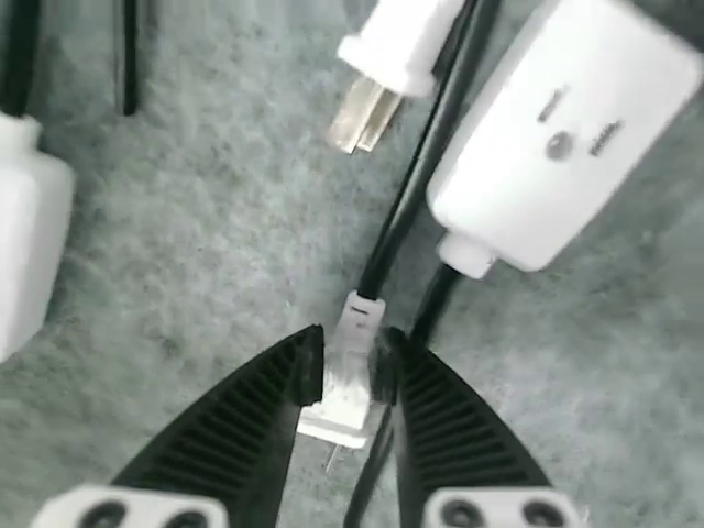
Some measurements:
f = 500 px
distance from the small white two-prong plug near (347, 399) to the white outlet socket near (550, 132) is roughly 7.8 centimeters
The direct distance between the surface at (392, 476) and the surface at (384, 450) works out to 1.3 centimeters.
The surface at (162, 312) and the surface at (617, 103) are 12.3 centimeters apart.
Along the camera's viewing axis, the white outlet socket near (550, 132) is 10.0 centimeters out.
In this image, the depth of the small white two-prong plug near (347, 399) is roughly 12.6 centimeters.
